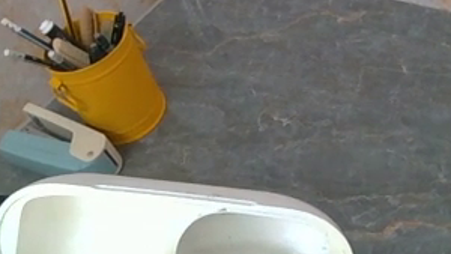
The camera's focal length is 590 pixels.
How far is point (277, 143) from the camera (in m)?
0.591
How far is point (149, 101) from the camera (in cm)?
64.0
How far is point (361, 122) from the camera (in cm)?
58.2
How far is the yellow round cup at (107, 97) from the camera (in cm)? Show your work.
True span: about 8.6 cm
Edges: (80, 114), (150, 71)
Span in pixels = sqrt((150 - 80)^2 + (114 - 71)^2) = 82 px
Distance from the camera = focal length * true span / span in pixels = 590 * 8.6 / 82 = 61.9 cm
